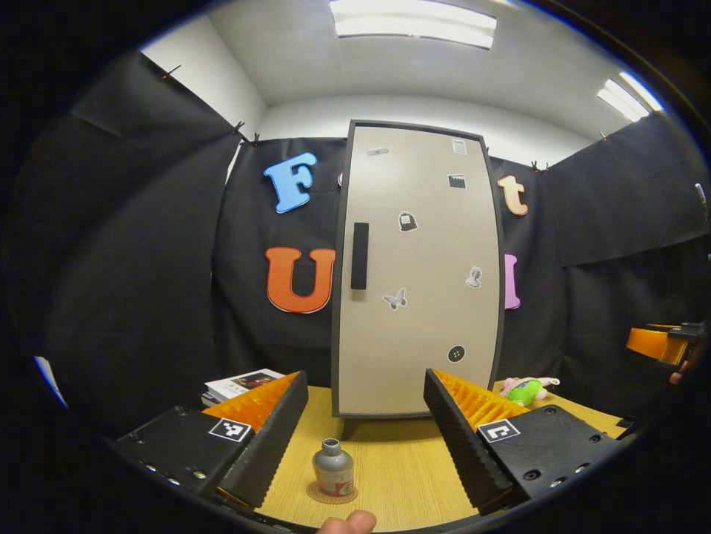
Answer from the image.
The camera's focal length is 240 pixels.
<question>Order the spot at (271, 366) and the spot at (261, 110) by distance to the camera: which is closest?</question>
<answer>spot at (271, 366)</answer>
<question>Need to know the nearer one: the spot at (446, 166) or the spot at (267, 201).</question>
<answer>spot at (446, 166)</answer>
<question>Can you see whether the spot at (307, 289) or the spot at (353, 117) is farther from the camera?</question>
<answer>spot at (353, 117)</answer>
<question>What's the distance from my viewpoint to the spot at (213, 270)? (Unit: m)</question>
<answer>0.904</answer>
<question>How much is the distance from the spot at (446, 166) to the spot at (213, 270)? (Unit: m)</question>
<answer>0.980</answer>
